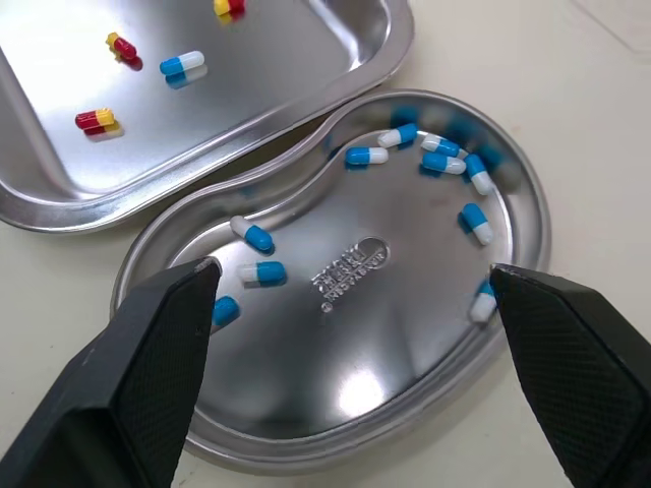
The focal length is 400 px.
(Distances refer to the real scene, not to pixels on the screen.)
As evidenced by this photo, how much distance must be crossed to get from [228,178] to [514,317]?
0.383ft

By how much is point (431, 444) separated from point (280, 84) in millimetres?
187

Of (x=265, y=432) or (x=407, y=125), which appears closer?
(x=265, y=432)

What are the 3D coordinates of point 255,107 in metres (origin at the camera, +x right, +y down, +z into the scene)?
(-0.037, -0.074, 0.208)

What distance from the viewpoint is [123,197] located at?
15.6cm

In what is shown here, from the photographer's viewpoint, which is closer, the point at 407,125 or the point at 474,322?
the point at 474,322

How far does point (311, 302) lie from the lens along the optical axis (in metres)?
0.17

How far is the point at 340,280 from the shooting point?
173mm

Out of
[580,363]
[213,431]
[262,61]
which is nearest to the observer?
[580,363]

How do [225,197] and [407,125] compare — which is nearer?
[225,197]

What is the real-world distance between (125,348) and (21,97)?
199 millimetres

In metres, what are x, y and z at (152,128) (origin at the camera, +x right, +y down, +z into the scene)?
(-0.088, -0.060, 0.199)

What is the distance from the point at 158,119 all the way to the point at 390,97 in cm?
11.7

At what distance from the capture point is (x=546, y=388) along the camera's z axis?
0.258 ft

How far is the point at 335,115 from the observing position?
0.17 meters

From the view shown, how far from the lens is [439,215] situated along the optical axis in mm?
186

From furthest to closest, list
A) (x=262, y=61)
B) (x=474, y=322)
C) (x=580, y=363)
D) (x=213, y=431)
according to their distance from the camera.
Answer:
1. (x=262, y=61)
2. (x=474, y=322)
3. (x=213, y=431)
4. (x=580, y=363)

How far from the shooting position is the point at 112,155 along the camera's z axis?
19.0 cm

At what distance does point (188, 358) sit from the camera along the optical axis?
3.12 inches

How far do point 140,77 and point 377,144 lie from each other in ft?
0.43

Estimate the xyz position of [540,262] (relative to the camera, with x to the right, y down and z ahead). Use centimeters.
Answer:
(8.7, 0.6, 16.0)

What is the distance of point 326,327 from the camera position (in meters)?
0.16

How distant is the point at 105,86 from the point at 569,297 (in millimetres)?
226
